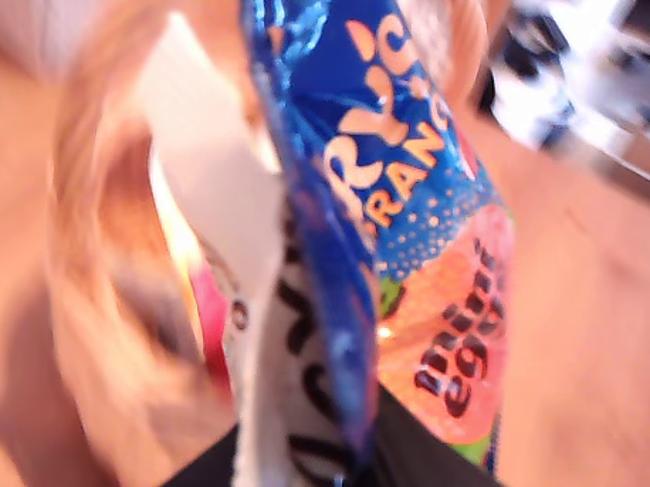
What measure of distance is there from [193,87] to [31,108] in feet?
1.403

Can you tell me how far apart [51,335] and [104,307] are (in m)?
0.135

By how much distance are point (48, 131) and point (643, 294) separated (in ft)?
1.517

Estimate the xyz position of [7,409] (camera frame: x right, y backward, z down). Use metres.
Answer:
(-0.164, -0.329, 0.086)

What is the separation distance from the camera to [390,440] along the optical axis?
9.5 cm

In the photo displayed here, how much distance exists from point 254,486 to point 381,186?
6.4cm

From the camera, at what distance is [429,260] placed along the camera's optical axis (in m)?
0.133

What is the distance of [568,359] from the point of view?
0.439 metres

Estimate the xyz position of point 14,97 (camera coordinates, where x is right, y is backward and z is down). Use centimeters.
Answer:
(-23.6, -48.2, -11.1)

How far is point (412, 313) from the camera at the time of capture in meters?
0.131

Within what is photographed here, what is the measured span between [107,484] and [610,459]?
29.0 centimetres

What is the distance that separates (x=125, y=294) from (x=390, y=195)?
16.0 centimetres

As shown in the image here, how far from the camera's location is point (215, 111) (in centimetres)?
10.5

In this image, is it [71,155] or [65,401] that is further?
[65,401]

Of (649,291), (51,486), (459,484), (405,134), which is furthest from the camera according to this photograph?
(649,291)

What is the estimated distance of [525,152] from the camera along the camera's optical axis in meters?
0.588

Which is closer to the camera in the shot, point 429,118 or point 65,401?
point 429,118

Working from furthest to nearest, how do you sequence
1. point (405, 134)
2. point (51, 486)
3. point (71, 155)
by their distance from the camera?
point (51, 486), point (71, 155), point (405, 134)

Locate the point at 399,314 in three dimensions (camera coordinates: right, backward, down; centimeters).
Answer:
(1.5, -12.9, 1.4)

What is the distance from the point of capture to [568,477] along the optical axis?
379 mm

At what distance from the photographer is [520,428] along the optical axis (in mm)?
394

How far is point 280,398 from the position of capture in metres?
0.090

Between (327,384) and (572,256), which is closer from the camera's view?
(327,384)
